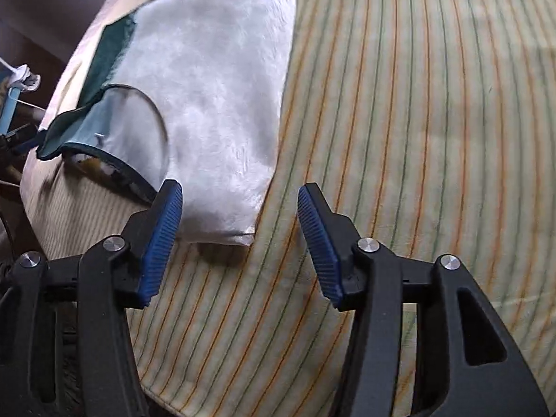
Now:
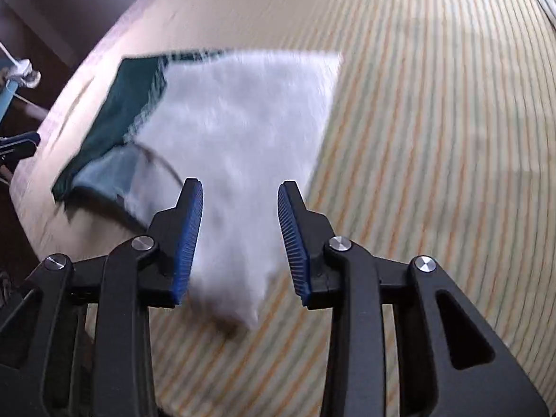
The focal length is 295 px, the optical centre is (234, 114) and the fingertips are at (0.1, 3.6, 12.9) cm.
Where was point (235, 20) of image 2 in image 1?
out of view
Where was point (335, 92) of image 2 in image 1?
[297, 1]
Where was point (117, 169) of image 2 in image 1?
[98, 116]
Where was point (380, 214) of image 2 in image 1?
[364, 125]
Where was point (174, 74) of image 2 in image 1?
[142, 14]
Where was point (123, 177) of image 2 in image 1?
[102, 121]
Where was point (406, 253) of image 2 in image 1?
[404, 173]
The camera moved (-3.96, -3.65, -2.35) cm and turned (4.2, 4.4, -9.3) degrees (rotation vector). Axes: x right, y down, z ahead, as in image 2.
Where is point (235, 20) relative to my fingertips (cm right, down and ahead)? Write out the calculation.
Match in image 1: out of view, so can't triangulate
Depth ~ 35.0 cm
Right of the camera ~ 0.1 cm
Down from the camera ~ -11.7 cm
Offset = (right, down, depth) - fingertips = (0.1, -11.7, 35.0) - (0.1, 3.6, 12.9) = (0.0, -15.3, 22.1) cm
If I closed now, would that point be between the fingertips? no
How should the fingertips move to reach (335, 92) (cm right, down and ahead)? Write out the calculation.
Match in image 1: (297, 1)
Lens distortion: too large to triangulate
Depth ~ 22.1 cm
Right of the camera ~ 7.9 cm
Down from the camera ~ -1.8 cm
Offset = (right, down, depth) - fingertips = (7.9, -1.8, 22.1) - (0.1, 3.6, 12.9) = (7.8, -5.4, 9.2) cm
If I closed now, would that point be between the fingertips? no
